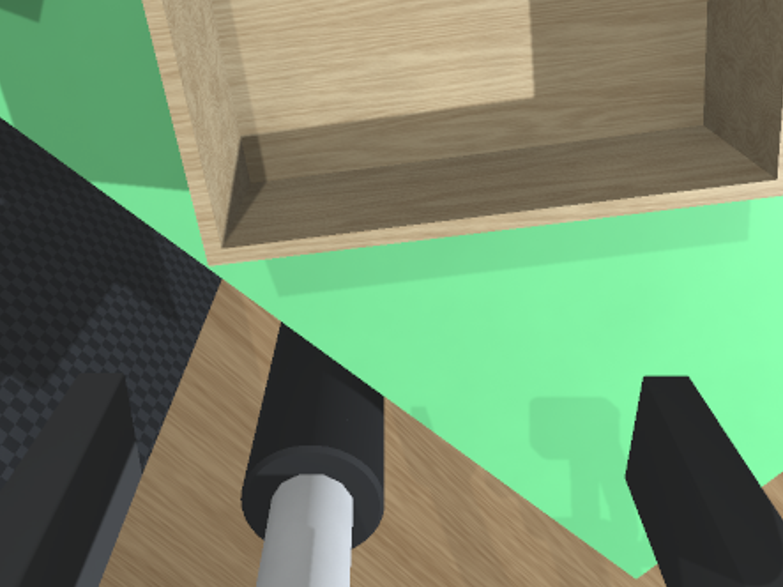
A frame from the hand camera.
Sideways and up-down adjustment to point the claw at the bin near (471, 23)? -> 4 centimeters right, 1 centimeter up
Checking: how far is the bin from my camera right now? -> about 39 centimeters
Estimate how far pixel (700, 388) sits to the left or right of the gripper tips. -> 19 centimeters right
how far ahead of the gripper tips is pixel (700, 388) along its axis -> about 29 centimeters
